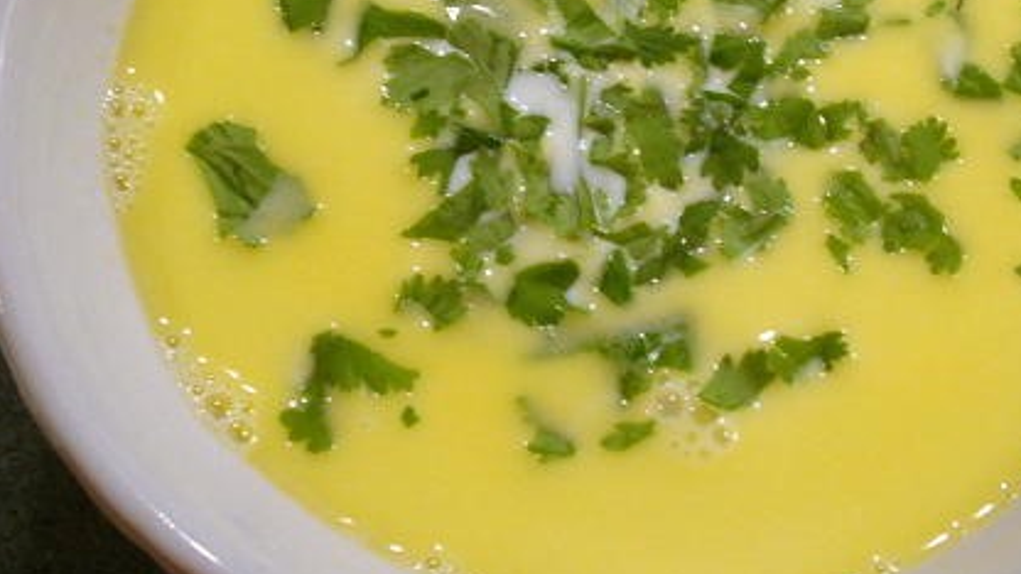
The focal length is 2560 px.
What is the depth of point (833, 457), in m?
0.28
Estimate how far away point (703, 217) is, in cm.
29.0
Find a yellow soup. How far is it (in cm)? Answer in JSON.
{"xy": [651, 145], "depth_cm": 29.5}
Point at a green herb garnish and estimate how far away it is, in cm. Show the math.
Pixel: (332, 378)
Edge pixels: (285, 428), (381, 354)
Span in the image = √((381 − 285)² + (428 − 354)²) = 121 px
True span ≈ 1.3 cm
Distance from the camera = focal length × true span / span in the image = 2560 × 1.3 / 121 = 27.5 cm
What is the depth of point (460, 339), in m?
0.29
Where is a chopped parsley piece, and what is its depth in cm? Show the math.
Pixel: (771, 369)
Edge pixels: (700, 396), (845, 339)
Span in the image = √((845 − 700)² + (396 − 339)²) = 156 px
True span ≈ 1.7 cm
Distance from the camera = focal length × true span / span in the image = 2560 × 1.7 / 156 = 27.9 cm
